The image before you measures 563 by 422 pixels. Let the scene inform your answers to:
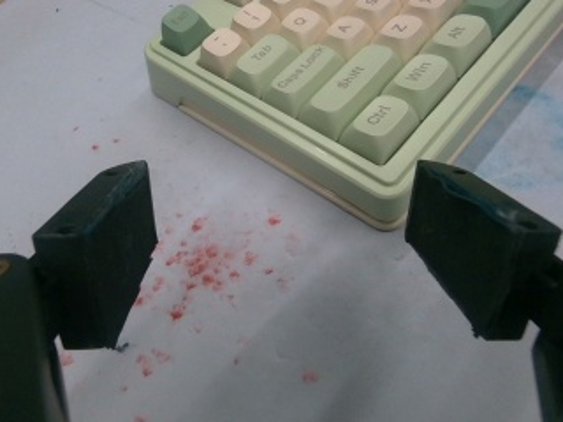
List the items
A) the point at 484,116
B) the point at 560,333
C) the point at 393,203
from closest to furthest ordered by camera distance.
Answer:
the point at 560,333 → the point at 393,203 → the point at 484,116

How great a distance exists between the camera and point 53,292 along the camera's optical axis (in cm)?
7.1

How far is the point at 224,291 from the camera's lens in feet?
0.454

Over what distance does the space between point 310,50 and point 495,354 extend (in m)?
0.121

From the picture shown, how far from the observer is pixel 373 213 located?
5.22 inches

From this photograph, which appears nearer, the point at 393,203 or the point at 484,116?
the point at 393,203

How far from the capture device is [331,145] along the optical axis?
133mm

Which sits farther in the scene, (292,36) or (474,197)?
(292,36)

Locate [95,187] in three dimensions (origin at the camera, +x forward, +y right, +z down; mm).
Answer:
(88, -44, -6)

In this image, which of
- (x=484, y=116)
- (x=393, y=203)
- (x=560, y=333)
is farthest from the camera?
(x=484, y=116)

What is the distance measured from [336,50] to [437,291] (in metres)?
0.096

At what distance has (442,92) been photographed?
13.5 centimetres

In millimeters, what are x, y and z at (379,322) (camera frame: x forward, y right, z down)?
(123, 31, 36)

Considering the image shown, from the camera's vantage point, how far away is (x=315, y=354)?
0.121 m

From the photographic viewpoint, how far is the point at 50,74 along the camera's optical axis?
9.37 inches

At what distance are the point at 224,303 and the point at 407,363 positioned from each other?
0.063m

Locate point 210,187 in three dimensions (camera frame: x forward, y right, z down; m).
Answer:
(0.164, -0.031, -0.010)

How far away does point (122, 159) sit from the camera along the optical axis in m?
0.184

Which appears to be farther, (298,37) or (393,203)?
(298,37)

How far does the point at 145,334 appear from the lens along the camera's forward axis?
0.444 feet

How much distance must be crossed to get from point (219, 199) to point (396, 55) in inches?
3.47

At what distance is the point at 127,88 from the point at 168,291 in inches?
5.16

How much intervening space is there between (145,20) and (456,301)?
0.252 meters
